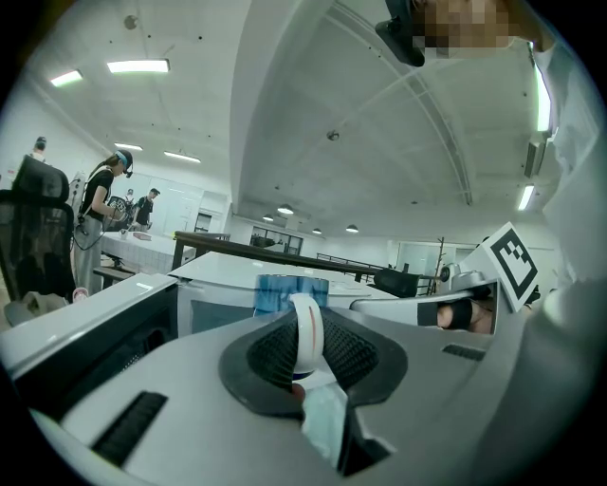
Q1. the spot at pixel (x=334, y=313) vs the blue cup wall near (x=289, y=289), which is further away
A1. The blue cup wall near (x=289, y=289)

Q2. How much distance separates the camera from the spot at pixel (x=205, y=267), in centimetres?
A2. Roughly 21.3 centimetres

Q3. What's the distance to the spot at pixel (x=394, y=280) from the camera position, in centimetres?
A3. Roughly 77.3 centimetres

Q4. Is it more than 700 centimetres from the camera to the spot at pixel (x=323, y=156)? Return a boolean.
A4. False

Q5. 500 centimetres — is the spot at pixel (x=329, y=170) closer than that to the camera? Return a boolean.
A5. True

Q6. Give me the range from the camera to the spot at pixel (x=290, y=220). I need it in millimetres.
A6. Roughly 5809 millimetres

